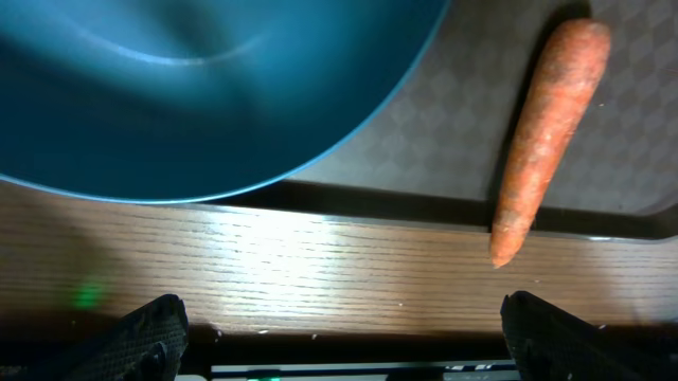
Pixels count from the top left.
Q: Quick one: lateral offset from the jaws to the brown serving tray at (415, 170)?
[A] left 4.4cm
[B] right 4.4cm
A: [B] right 4.4cm
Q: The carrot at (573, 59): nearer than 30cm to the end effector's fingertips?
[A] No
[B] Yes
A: [B] Yes
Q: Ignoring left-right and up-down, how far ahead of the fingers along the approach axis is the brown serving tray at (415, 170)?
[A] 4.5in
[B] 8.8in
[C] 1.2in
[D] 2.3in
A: [A] 4.5in
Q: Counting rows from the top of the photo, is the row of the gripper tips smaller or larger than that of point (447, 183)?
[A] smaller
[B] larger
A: [B] larger
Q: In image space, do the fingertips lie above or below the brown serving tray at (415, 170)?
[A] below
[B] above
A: [A] below
